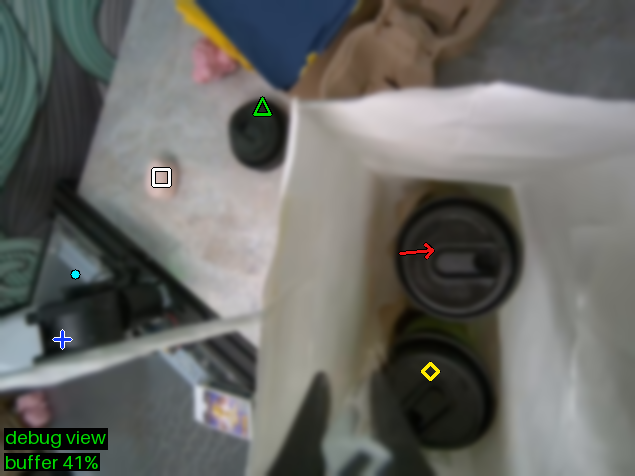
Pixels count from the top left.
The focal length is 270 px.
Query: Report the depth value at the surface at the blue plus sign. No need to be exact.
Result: 14 inches.
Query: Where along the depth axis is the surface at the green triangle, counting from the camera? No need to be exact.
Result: 14 inches.
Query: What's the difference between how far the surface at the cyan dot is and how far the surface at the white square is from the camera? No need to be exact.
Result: 5 inches.
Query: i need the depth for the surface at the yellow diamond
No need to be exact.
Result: 7 inches.
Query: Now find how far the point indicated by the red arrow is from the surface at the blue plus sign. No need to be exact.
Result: 17 inches.
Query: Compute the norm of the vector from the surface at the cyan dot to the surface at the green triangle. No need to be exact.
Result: 20 inches.
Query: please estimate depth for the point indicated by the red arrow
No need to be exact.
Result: 7 inches.
